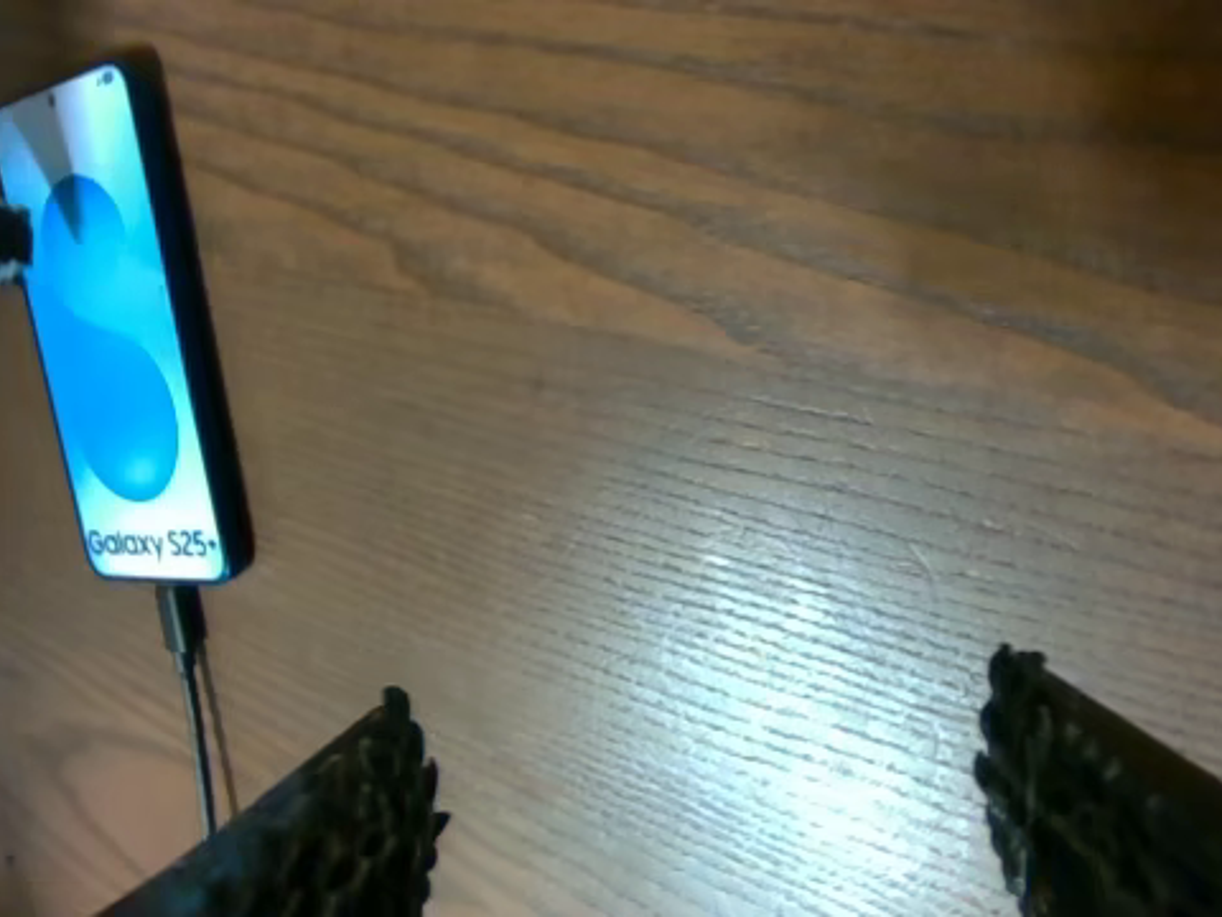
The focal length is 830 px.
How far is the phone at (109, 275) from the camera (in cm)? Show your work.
Physical span ≈ 15.3 cm
Edge pixels: (71, 78), (169, 578)
Span in pixels = √((169 − 71)² + (578 − 78)²) = 510 px
Distance from the camera = focal length × physical span ÷ span in pixels = 830 × 15.3 ÷ 510 = 24.9 cm
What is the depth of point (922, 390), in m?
0.171
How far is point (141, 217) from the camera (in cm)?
23.8
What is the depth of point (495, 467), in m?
0.217
